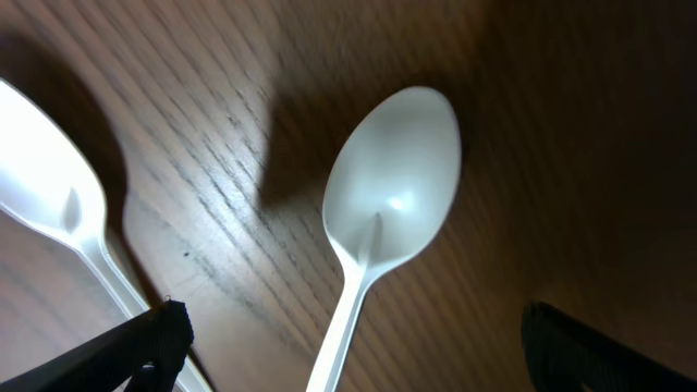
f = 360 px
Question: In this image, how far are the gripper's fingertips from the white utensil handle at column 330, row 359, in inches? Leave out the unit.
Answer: 2.6

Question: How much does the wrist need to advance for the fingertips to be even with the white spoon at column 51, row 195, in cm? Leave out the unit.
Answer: 3.6

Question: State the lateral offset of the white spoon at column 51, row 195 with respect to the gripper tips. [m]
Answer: 0.101 left

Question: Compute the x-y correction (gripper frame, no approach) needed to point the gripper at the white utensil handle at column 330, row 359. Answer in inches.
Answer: 0.3 left, 2.2 down

